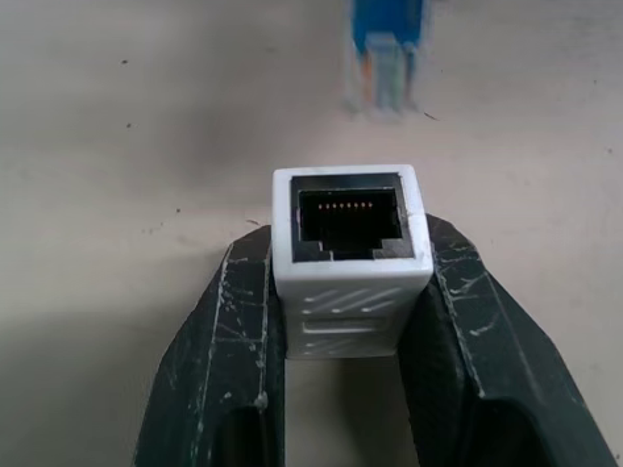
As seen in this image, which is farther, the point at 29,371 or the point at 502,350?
the point at 29,371

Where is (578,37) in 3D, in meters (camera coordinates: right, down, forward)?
(0.070, -0.051, 0.136)

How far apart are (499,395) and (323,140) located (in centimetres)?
7.0

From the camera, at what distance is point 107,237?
4.12 inches

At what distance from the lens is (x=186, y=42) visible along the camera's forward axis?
12.9 centimetres

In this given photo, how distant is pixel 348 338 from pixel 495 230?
4.3cm

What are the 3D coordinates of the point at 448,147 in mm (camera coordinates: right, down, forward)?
(30, -19, 116)

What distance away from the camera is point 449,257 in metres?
0.078

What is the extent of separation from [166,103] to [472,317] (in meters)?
0.087

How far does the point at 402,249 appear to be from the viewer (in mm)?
74

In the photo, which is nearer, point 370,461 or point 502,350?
point 502,350

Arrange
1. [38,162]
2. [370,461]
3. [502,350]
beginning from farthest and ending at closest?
[38,162] → [370,461] → [502,350]

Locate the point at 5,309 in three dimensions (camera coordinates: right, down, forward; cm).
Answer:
(-5.8, 1.5, 9.7)

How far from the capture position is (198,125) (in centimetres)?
11.7

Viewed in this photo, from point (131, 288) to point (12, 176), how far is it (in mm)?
40

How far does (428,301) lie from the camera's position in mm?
73

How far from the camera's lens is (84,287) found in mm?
100

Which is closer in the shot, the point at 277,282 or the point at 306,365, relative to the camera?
the point at 277,282

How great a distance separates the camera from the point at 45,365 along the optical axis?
0.302 ft

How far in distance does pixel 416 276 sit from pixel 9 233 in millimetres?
83

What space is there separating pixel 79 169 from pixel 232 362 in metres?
0.071

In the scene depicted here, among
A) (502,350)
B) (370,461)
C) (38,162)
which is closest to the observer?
(502,350)

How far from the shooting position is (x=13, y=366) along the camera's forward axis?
92mm
